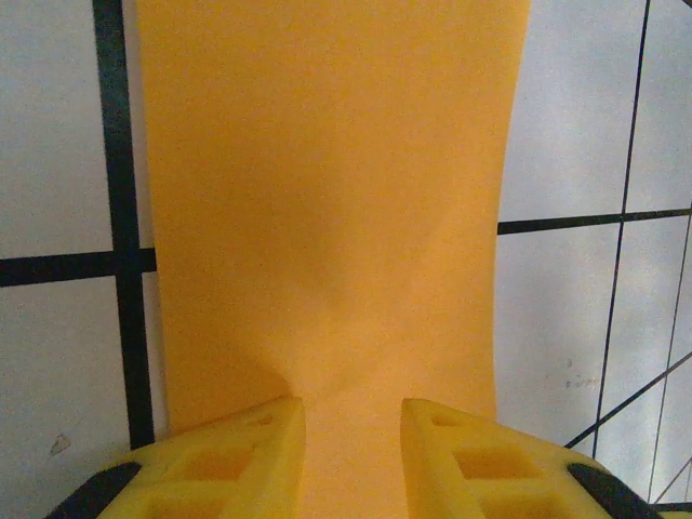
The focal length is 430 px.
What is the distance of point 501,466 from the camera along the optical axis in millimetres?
71

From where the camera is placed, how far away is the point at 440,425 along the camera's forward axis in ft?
0.26

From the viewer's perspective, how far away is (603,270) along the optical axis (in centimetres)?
18.4

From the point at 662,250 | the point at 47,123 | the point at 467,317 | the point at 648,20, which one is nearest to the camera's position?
the point at 47,123

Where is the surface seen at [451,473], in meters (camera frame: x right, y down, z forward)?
(0.015, 0.030, 0.061)

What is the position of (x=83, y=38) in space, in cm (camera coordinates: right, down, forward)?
(-3.8, -3.2, 6.1)

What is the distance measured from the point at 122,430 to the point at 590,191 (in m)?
0.17

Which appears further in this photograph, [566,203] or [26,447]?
[566,203]

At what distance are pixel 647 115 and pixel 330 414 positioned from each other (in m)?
0.19

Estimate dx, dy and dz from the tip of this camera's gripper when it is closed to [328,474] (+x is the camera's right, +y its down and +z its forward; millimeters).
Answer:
(-5, 17, 9)

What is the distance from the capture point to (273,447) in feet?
0.23

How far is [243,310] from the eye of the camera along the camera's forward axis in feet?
0.27

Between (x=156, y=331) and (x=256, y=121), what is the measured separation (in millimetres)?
42

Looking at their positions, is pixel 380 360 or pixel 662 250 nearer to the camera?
pixel 380 360

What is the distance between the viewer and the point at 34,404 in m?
0.06

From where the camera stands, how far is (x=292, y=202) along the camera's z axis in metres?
0.09

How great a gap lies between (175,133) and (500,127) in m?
0.09

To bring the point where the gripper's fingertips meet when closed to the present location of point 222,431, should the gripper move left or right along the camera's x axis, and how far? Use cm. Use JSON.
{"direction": "left", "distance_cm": 2.2}

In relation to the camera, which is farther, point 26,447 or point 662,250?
point 662,250

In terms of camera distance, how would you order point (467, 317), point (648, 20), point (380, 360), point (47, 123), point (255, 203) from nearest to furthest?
1. point (47, 123)
2. point (255, 203)
3. point (380, 360)
4. point (467, 317)
5. point (648, 20)

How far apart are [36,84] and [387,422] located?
102 mm

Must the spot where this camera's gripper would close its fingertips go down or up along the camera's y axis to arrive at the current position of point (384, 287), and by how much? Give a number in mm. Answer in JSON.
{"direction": "up", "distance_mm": 28}

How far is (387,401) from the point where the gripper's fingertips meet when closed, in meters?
0.02

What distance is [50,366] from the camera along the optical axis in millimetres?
65

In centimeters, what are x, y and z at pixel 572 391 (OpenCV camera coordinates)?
(9.8, 5.6, 18.2)

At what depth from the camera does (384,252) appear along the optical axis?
0.340 feet

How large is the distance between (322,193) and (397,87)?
0.03m
